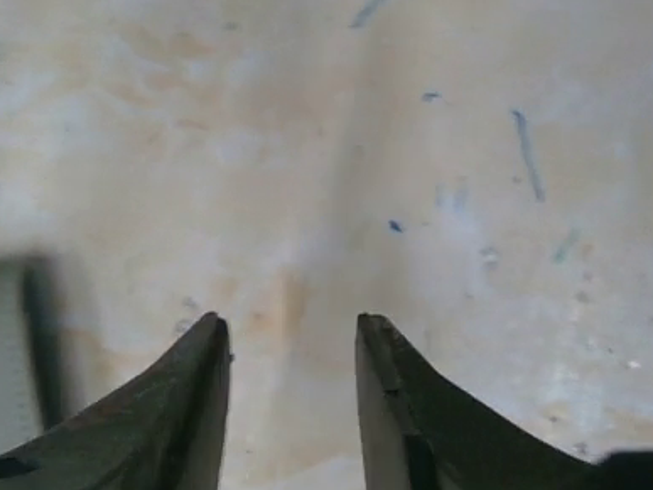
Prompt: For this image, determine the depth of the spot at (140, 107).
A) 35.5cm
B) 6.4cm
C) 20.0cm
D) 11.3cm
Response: C

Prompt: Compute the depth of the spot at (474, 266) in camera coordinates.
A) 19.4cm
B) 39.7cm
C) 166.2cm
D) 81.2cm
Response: A

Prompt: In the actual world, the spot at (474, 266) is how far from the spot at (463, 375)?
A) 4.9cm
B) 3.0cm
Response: B

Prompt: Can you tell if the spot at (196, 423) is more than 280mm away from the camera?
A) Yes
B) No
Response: B

